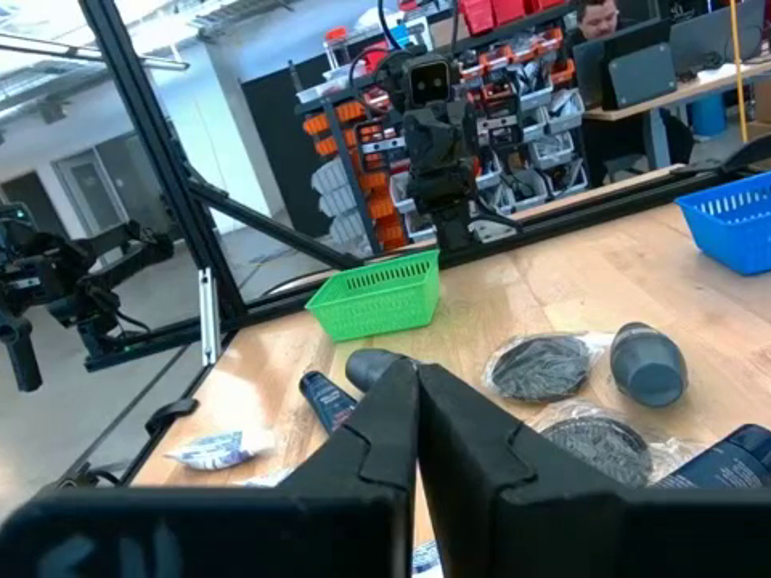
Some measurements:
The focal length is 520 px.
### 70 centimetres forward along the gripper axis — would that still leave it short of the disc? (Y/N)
N.

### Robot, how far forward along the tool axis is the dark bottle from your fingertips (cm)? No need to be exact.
20 centimetres.

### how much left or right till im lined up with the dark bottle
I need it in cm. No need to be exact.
Right by 17 centimetres.

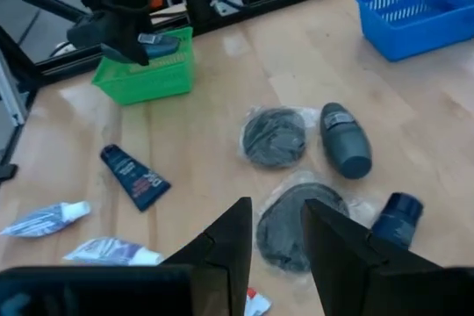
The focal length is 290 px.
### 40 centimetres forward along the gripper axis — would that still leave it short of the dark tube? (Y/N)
N.

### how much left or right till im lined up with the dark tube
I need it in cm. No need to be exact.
Left by 15 centimetres.

